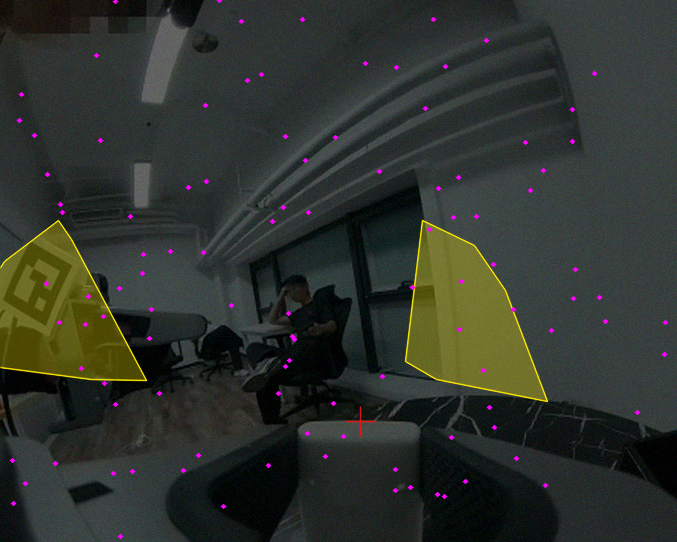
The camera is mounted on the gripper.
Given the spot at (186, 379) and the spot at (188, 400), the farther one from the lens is the spot at (186, 379).
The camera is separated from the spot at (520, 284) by 1.09 m.
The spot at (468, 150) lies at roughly 1.27 m from the camera.
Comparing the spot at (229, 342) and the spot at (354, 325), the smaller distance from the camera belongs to the spot at (354, 325).
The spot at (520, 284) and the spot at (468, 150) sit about 0.88 m from each other.
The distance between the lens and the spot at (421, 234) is 1.85 m.
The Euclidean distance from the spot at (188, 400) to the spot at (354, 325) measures 2.36 m.
